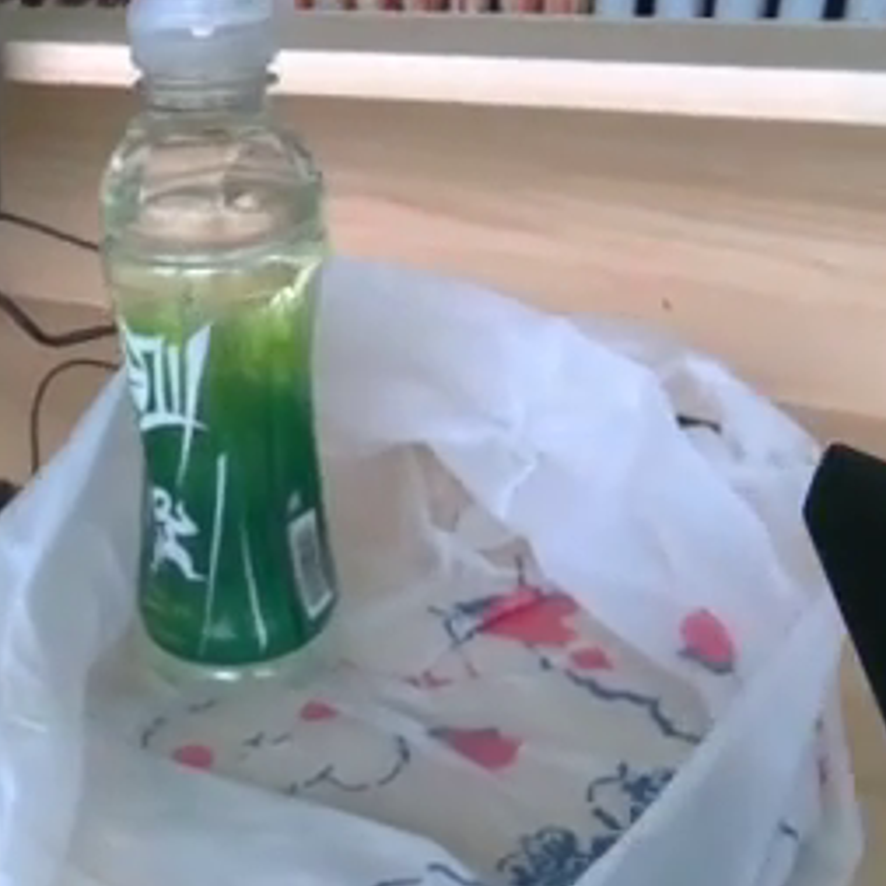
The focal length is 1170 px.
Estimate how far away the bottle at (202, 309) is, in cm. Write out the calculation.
Real size ≈ 5.8 cm
Endpoints: (116, 318), (315, 299)
Apparent size = √((315 - 116)² + (318 - 299)²) = 200 px
Depth = focal length × real size / apparent size = 1170 × 5.8 / 200 = 33.9 cm
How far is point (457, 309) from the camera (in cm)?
46.6
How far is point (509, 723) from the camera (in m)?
0.385
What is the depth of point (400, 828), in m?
0.345
